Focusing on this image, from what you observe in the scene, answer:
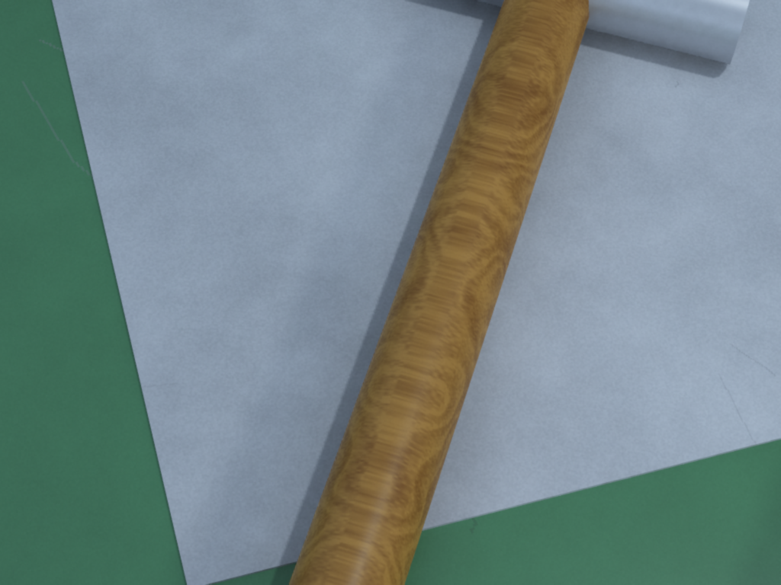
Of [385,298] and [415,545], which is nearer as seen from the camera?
[415,545]

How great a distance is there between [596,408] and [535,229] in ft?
0.185

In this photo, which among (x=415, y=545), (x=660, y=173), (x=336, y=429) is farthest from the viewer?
(x=660, y=173)

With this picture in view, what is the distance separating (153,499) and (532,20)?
6.59 inches

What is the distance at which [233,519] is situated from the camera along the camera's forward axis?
0.375m

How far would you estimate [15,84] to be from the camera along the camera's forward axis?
1.465ft

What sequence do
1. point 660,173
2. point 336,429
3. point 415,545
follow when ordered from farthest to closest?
point 660,173
point 336,429
point 415,545

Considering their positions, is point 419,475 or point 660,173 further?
point 660,173

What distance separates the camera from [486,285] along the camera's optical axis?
0.388m

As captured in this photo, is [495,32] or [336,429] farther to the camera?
[495,32]

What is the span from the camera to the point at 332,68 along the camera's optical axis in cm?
45.2

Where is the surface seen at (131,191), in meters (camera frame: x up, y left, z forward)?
(0.028, 0.071, 0.426)

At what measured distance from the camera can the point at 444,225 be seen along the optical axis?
0.394 metres

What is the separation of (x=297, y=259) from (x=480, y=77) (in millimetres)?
71

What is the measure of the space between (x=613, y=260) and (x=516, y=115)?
0.155 feet

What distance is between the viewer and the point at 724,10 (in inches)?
17.21

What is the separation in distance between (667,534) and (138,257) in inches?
6.12

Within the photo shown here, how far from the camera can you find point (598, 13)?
44.7 cm

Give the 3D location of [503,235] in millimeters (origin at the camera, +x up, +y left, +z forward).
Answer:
(15, -29, 397)

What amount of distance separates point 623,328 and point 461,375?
0.055m

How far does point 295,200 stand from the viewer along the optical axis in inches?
16.78

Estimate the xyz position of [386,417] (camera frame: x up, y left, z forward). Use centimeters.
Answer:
(-2.9, 0.1, 36.2)

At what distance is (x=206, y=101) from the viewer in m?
0.444
